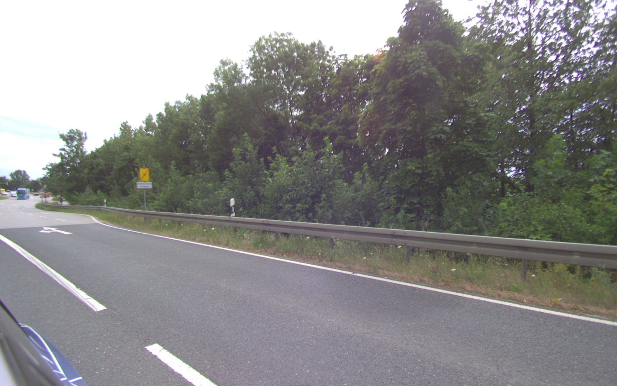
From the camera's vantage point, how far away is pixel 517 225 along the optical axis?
7146 millimetres

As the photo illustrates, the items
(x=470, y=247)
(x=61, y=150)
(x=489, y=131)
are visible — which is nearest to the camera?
(x=470, y=247)

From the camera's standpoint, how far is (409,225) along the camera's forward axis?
8.05 meters

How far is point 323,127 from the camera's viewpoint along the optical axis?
16.3 metres

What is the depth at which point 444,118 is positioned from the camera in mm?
7995

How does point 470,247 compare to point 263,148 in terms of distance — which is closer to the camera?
point 470,247

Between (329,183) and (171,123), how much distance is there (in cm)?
2898

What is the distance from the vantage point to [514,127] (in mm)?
10372

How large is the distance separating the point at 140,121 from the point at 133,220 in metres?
27.2

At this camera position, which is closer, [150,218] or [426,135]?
[426,135]

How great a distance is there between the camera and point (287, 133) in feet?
77.0

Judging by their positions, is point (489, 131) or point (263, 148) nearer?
point (489, 131)

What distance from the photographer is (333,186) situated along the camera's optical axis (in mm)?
10366

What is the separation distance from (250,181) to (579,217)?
473 inches

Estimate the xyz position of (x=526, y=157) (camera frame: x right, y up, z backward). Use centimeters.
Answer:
(759, 113, -1091)

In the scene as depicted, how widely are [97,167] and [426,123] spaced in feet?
191

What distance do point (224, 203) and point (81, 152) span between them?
43176 millimetres

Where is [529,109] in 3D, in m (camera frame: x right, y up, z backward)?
(8.77, 3.12, -12.48)

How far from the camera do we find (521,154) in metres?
11.1

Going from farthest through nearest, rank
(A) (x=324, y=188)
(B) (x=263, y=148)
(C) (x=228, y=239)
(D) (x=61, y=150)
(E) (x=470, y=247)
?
1. (D) (x=61, y=150)
2. (B) (x=263, y=148)
3. (A) (x=324, y=188)
4. (C) (x=228, y=239)
5. (E) (x=470, y=247)

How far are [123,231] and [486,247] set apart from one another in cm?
1352

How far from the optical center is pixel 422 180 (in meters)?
8.60

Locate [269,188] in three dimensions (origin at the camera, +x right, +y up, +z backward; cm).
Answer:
(-130, 12, -1217)
